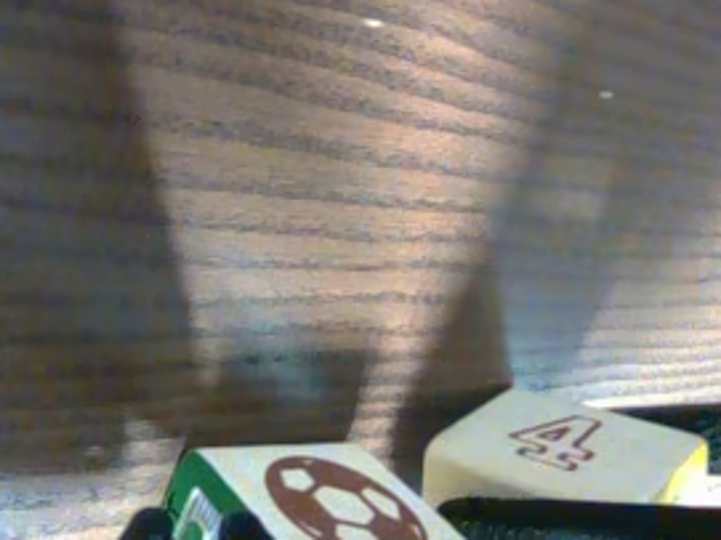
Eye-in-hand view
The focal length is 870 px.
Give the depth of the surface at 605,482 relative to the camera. It's about 121 millimeters away.
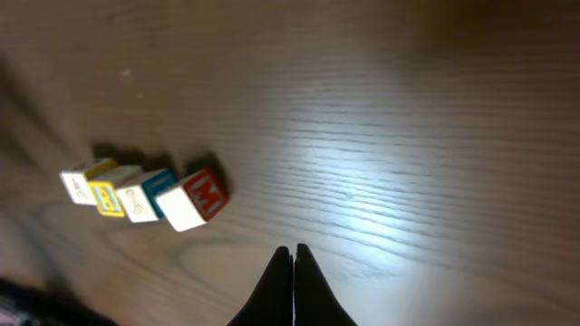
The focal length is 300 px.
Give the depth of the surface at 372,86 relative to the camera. It's about 144 millimeters away.
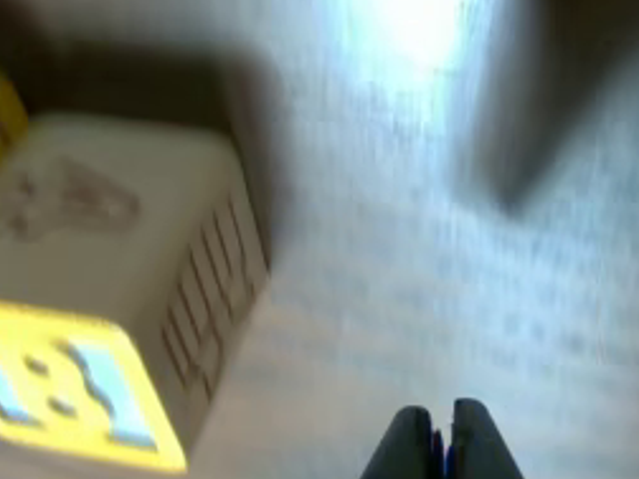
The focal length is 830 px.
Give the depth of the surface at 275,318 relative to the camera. It's about 131 millimeters away.
